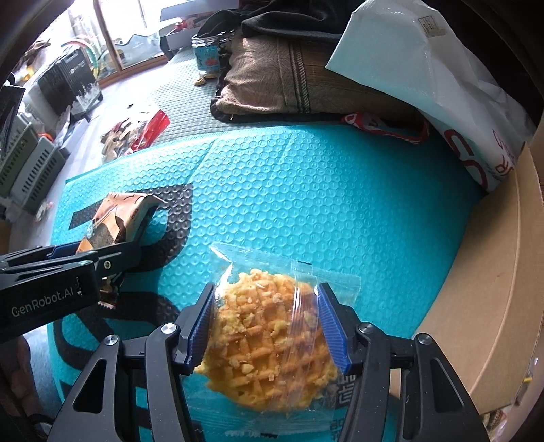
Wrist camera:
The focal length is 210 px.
1. Tell me the distance from the viewpoint to the surface at (205,369).
approx. 8.6cm
2. I need to know which of the surface at (177,150) and the packet near (119,217) is farther from the camera.
the surface at (177,150)
3. Along the viewing direction, how far away is the surface at (363,83)?
approx. 13.8cm
4. Let me know the depth of the surface at (244,136).
approx. 19.3cm
5. Depth ordering question: the surface at (94,246) in front of the surface at (245,173) relative to the camera? True or false?
true
6. Distance between the surface at (245,173) and the packet near (119,217) please
approx. 11.2cm
